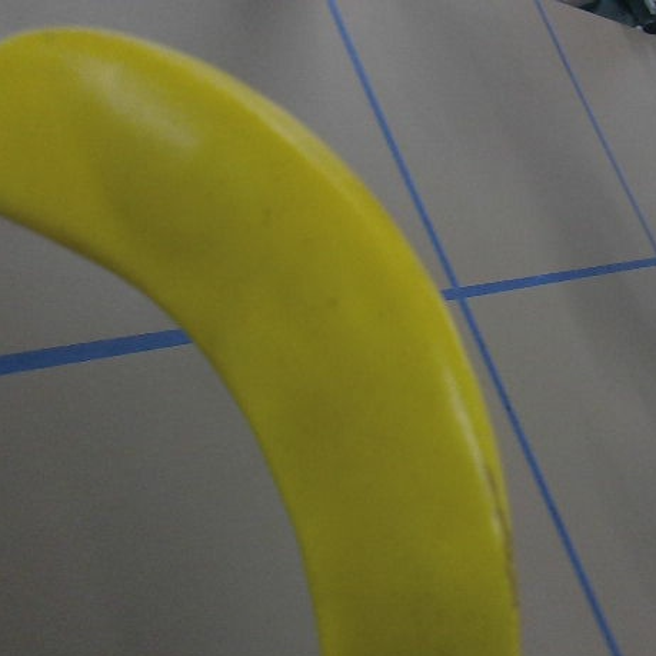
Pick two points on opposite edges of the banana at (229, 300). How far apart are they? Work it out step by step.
Physical size ≈ 12.5 cm
Edge pixels: (6, 40), (518, 636)
Size in pixels = √((518 − 6)² + (636 − 40)²) = 786 px
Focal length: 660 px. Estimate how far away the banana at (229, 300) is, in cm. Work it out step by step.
Distance from the camera = focal length × physical size / size in pixels = 660 × 12.5 / 786 = 10.5 cm
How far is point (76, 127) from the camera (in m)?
0.098
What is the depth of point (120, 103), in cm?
9.8
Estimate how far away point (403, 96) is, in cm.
61.1
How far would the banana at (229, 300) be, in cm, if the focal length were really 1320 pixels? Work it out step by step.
Distance from the camera = focal length × physical size / size in pixels = 1320 × 12.5 / 786 = 21.0 cm
